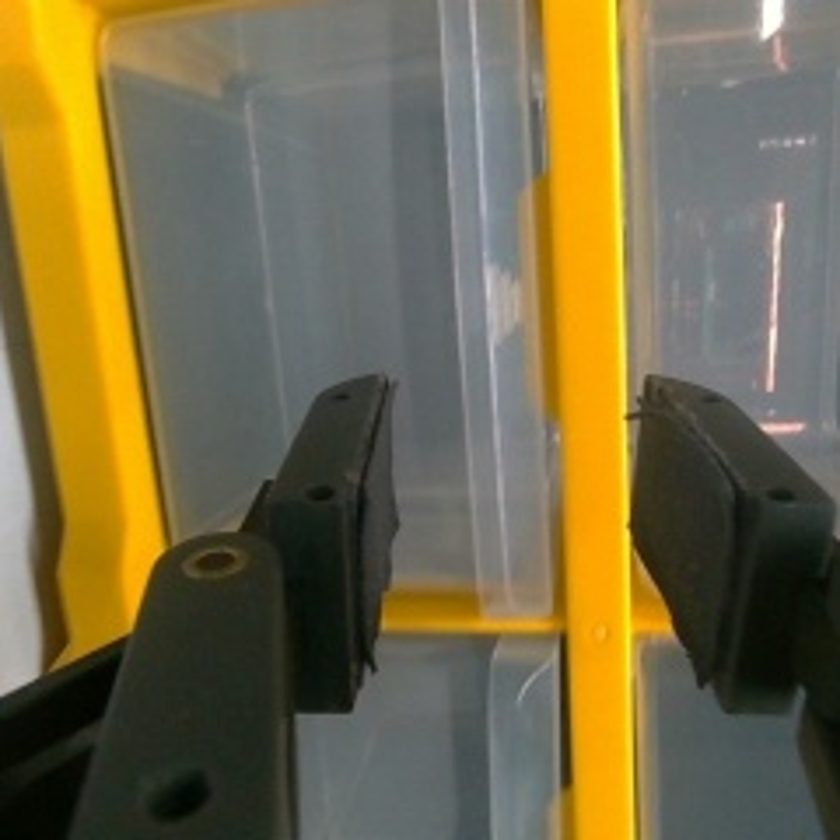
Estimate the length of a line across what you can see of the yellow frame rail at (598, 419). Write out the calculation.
True span ≈ 1.1 cm
Opposite edges: (559, 420), (626, 419)
Span in the image = √((626 - 559)² + (420 - 419)²) = 67 px
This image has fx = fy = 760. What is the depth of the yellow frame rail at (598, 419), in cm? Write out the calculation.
Depth = focal length × true span / span in the image = 760 × 1.1 / 67 = 12.5 cm
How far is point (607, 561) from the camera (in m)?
0.14
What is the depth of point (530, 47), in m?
0.12
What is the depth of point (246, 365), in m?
0.15
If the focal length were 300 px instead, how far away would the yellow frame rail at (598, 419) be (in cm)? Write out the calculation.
Depth = focal length × true span / span in the image = 300 × 1.1 / 67 = 4.9 cm
